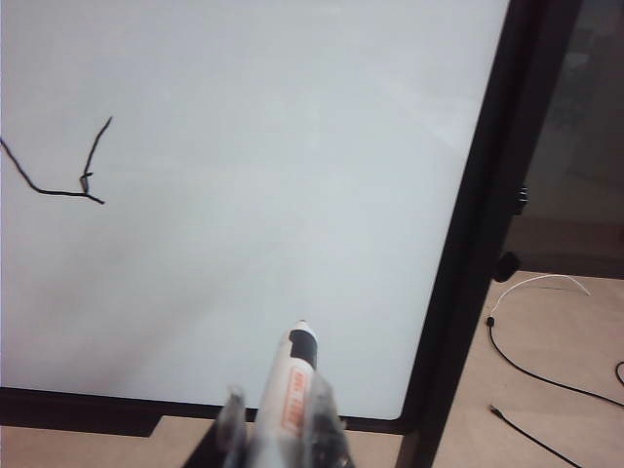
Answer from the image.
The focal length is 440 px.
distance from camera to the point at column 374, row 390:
39 centimetres
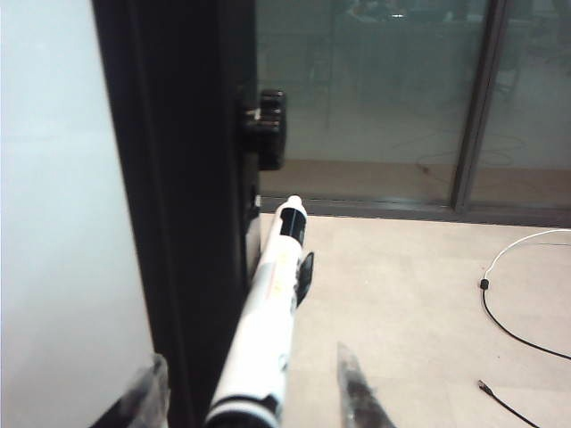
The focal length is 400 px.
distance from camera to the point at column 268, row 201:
186 centimetres
